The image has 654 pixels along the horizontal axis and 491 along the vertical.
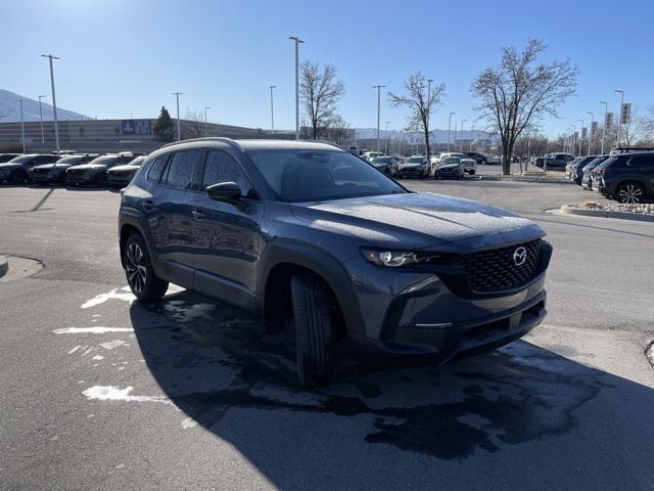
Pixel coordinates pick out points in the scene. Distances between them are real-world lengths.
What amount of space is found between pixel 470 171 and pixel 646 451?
43.4 metres

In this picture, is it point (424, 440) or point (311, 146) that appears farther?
point (311, 146)

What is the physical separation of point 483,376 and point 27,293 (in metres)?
5.54

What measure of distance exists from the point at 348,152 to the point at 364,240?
7.66 ft

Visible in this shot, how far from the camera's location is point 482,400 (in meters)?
3.71

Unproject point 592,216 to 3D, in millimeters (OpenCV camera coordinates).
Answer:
(7724, -848, 15656)

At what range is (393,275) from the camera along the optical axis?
10.6 feet

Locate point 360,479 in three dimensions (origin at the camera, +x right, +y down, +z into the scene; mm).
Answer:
(175, 1229, 2830)

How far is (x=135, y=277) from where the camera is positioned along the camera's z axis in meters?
6.08

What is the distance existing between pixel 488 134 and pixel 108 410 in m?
43.5

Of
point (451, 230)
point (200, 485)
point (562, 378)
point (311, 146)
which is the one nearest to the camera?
point (200, 485)

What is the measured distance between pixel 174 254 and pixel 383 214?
7.96ft

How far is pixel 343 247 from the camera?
135 inches

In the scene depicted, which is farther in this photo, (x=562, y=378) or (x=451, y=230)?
(x=562, y=378)

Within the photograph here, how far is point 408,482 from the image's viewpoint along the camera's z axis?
9.18 feet

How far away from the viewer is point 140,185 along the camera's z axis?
235 inches

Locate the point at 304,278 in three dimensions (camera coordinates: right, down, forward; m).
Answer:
(-0.16, 0.23, 3.71)

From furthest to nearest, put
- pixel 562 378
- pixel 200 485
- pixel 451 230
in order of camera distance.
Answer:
pixel 562 378 → pixel 451 230 → pixel 200 485

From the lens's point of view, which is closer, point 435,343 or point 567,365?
point 435,343

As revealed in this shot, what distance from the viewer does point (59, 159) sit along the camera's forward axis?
29844 millimetres

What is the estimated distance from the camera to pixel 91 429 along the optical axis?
3355 millimetres

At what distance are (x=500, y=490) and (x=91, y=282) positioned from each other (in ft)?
19.8

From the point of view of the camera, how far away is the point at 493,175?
46.0 meters
